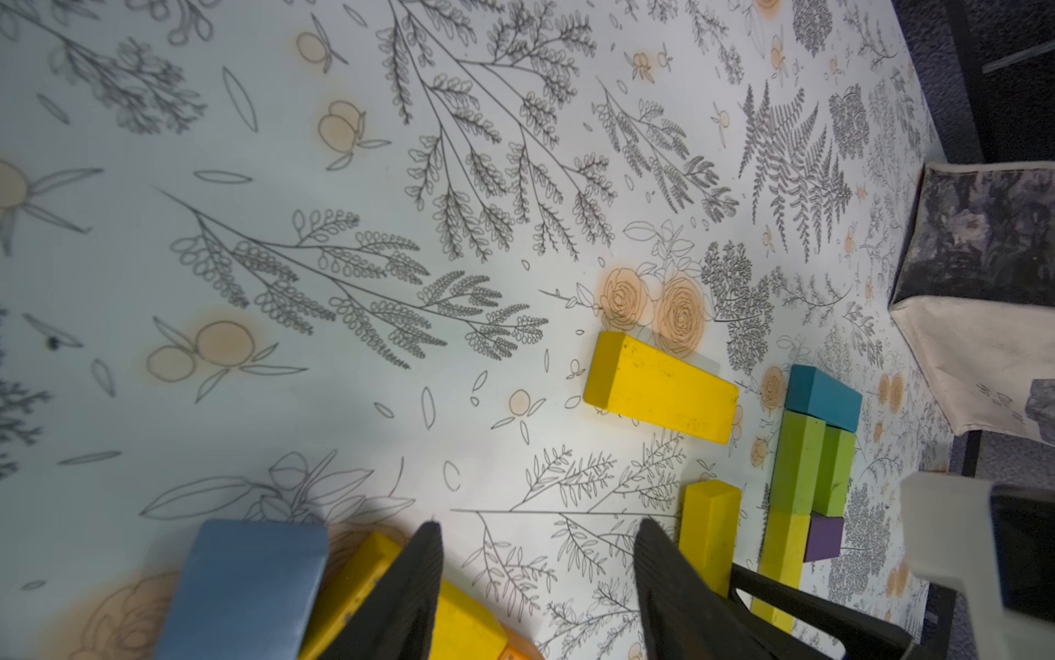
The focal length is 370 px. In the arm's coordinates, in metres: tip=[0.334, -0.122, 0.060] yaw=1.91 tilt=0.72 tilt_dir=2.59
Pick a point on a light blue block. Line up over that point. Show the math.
Light blue block: pixel (250, 576)
Where the gripper would land: (465, 477)
Gap right in the picture: about -0.060 m
Gap up in the picture: about -0.004 m
Picture right, in the arm's axes = (cos(yaw), sin(yaw)) = (cos(1.91), sin(1.91)) = (-0.333, 0.943)
Picture up, in the arm's axes = (-sin(yaw), cos(yaw)) = (-0.943, -0.333)
Move = gap right * picture right + gap up * picture up = -0.060 * (-0.333, 0.943) + (-0.004) * (-0.943, -0.333) = (0.024, -0.055) m
Target = tip + move = (0.334, -0.122) + (0.024, -0.055) = (0.358, -0.177) m
Distance to move = sqrt(0.024^2 + (-0.055)^2) = 0.060 m
Lined up already (within 0.02 m)? 0.060 >= 0.02, so no
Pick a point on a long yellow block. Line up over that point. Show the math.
Long yellow block: pixel (643, 383)
Where the gripper would land: (465, 477)
Gap right in the picture: about 0.073 m
Gap up in the picture: about 0.025 m
Picture right, in the arm's axes = (cos(yaw), sin(yaw)) = (cos(1.91), sin(1.91)) = (-0.333, 0.943)
Picture up, in the arm's axes = (-sin(yaw), cos(yaw)) = (-0.943, -0.333)
Move = gap right * picture right + gap up * picture up = 0.073 * (-0.333, 0.943) + 0.025 * (-0.943, -0.333) = (-0.048, 0.061) m
Target = tip + move = (0.334, -0.122) + (-0.048, 0.061) = (0.286, -0.061) m
Distance to move = sqrt((-0.048)^2 + 0.061^2) = 0.078 m
Lined up already (within 0.02 m)? 0.078 >= 0.02, so no
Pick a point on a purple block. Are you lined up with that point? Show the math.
Purple block: pixel (826, 528)
Where the gripper would land: (465, 477)
Gap right in the picture: about 0.268 m
Gap up in the picture: about -0.094 m
Picture right, in the arm's axes = (cos(yaw), sin(yaw)) = (cos(1.91), sin(1.91)) = (-0.333, 0.943)
Picture up, in the arm's axes = (-sin(yaw), cos(yaw)) = (-0.943, -0.333)
Move = gap right * picture right + gap up * picture up = 0.268 * (-0.333, 0.943) + (-0.094) * (-0.943, -0.333) = (-0.001, 0.284) m
Target = tip + move = (0.334, -0.122) + (-0.001, 0.284) = (0.333, 0.162) m
Distance to move = sqrt((-0.001)^2 + 0.284^2) = 0.284 m
Lined up (within 0.02 m)? 0.284 >= 0.02, so no
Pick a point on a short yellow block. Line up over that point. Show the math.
Short yellow block: pixel (709, 514)
Where the gripper would land: (465, 477)
Gap right in the picture: about 0.119 m
Gap up in the picture: about -0.040 m
Picture right, in the arm's axes = (cos(yaw), sin(yaw)) = (cos(1.91), sin(1.91)) = (-0.333, 0.943)
Picture up, in the arm's axes = (-sin(yaw), cos(yaw)) = (-0.943, -0.333)
Move = gap right * picture right + gap up * picture up = 0.119 * (-0.333, 0.943) + (-0.040) * (-0.943, -0.333) = (-0.002, 0.126) m
Target = tip + move = (0.334, -0.122) + (-0.002, 0.126) = (0.332, 0.004) m
Distance to move = sqrt((-0.002)^2 + 0.126^2) = 0.126 m
Lined up already (within 0.02 m)? 0.126 >= 0.02, so no
